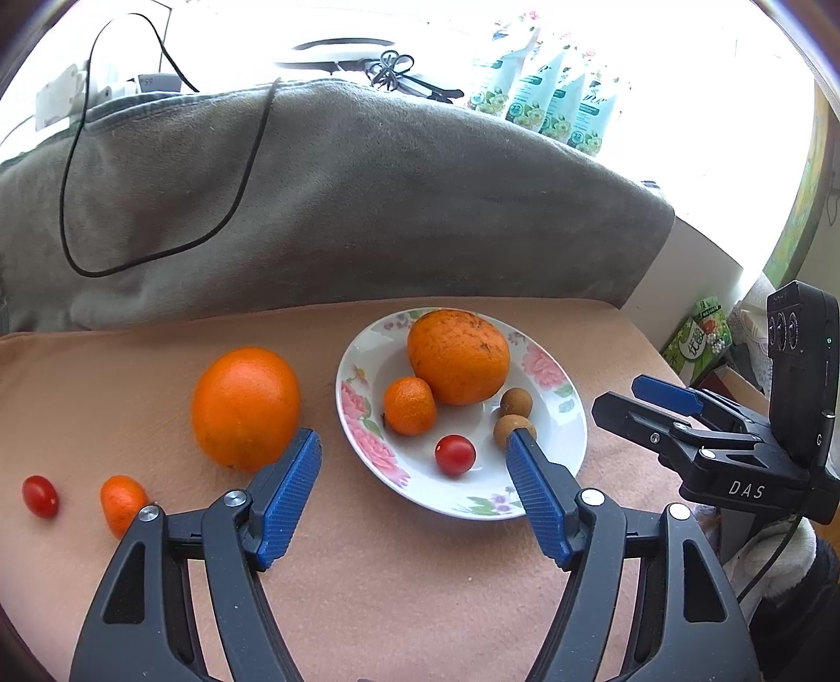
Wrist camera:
1. How wide is the red cherry tomato at (453, 450) where the fingers would close on it?
[A] 0.024 meters
[B] 0.041 meters
A
2. So which is further, the tan cloth at (383, 588) or the red cherry tomato at (453, 450)?
[A] the red cherry tomato
[B] the tan cloth
A
3. What is the depth value of the plate at (482, 493)?
[A] 0.171 meters
[B] 0.278 meters
A
